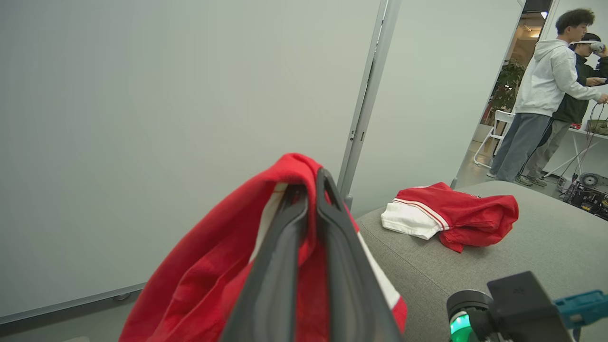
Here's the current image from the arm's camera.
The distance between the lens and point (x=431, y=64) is 88.9 centimeters.
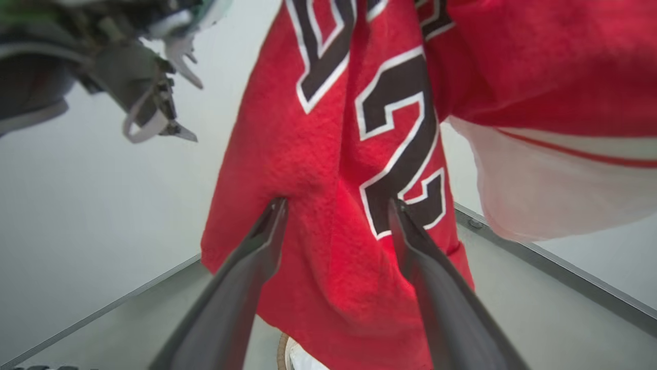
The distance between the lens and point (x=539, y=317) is 51.8 centimeters.
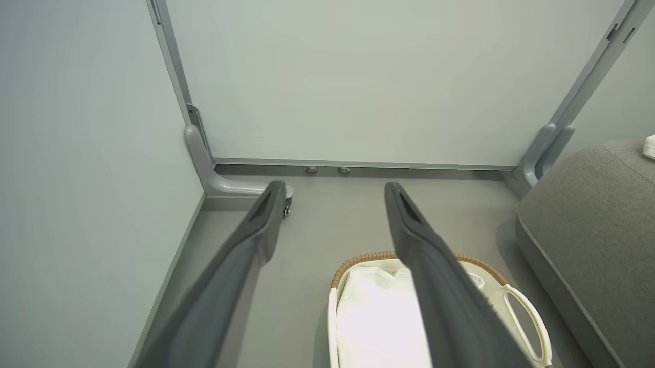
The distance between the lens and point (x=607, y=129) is 70.4 centimeters.
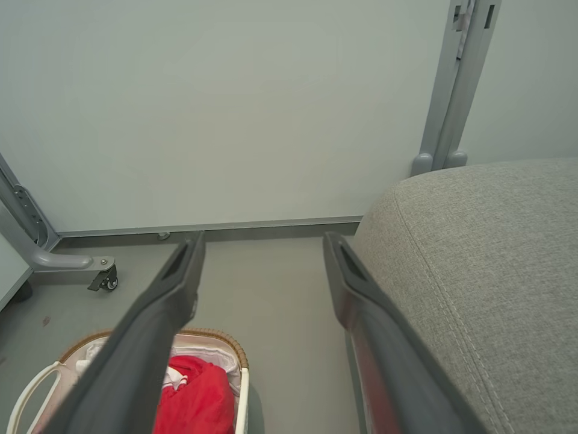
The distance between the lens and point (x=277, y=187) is 69.2 centimeters.
